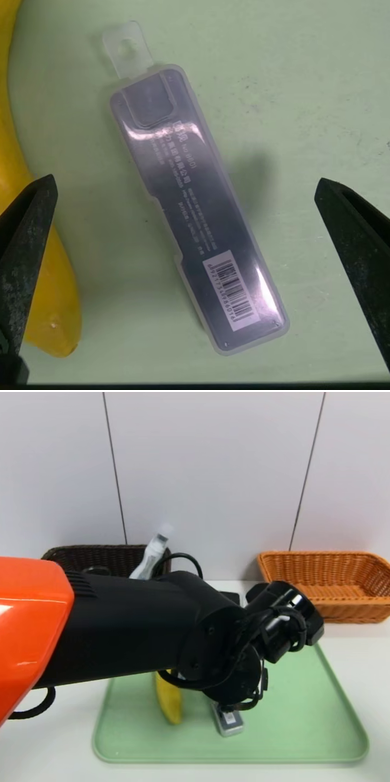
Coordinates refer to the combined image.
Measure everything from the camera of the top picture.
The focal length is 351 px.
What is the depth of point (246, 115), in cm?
15.7
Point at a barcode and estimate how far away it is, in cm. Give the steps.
Pixel: (232, 290)
Endpoints: (216, 256), (246, 325)
Size in pixels = √((246 − 216)² + (325 − 256)²) = 75 px
Physical size ≈ 3.3 cm
Depth = focal length × physical size ÷ size in pixels = 351 × 3.3 ÷ 75 = 15.4 cm
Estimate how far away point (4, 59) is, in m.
0.149
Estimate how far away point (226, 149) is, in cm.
15.9
